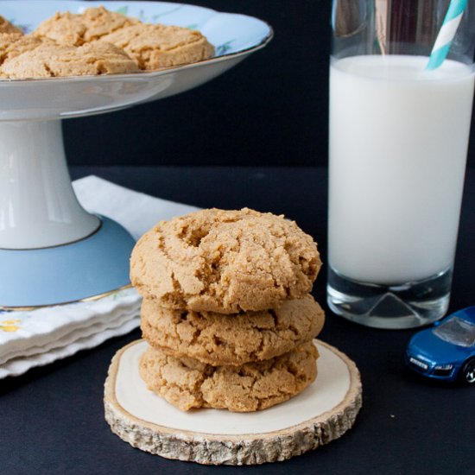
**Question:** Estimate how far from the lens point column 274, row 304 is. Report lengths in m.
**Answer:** 0.601 m from the camera.

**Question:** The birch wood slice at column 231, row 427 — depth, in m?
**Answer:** Maybe 0.604 m.

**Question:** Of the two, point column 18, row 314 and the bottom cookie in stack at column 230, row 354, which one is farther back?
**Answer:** That would be point column 18, row 314.

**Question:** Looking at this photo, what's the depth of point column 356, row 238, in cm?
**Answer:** Looks like 71.3 cm.

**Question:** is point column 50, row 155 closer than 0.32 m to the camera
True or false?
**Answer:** false

